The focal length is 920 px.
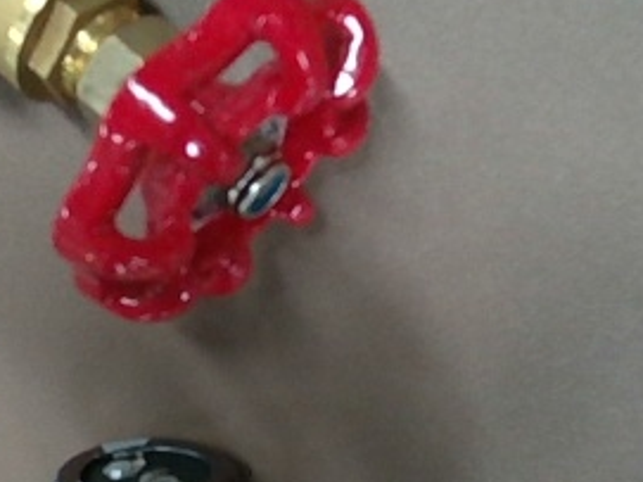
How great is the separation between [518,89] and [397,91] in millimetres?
18

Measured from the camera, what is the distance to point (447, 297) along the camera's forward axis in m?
0.149

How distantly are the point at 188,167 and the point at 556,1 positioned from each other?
6.7 cm

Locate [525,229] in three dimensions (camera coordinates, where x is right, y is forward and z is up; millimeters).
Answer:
(31, 146, 2)

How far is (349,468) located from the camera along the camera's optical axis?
15.7cm

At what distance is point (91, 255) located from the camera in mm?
108

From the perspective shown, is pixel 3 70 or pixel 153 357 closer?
pixel 3 70

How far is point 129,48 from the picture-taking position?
0.121 m

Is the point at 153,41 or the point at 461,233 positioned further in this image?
the point at 461,233

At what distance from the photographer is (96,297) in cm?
12.0

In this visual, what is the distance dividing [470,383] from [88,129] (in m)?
0.075

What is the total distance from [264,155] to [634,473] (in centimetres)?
8.3

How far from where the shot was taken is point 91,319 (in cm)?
15.6

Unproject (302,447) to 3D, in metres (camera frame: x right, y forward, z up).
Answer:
(-0.003, 0.157, -0.036)

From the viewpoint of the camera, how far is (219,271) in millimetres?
130

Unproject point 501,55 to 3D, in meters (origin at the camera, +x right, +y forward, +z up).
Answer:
(0.026, 0.142, 0.027)

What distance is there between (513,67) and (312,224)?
38 millimetres

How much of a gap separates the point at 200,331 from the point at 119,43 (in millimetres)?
53

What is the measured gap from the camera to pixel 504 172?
0.475 feet

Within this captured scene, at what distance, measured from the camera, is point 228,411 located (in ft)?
0.515

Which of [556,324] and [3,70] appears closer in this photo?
[3,70]
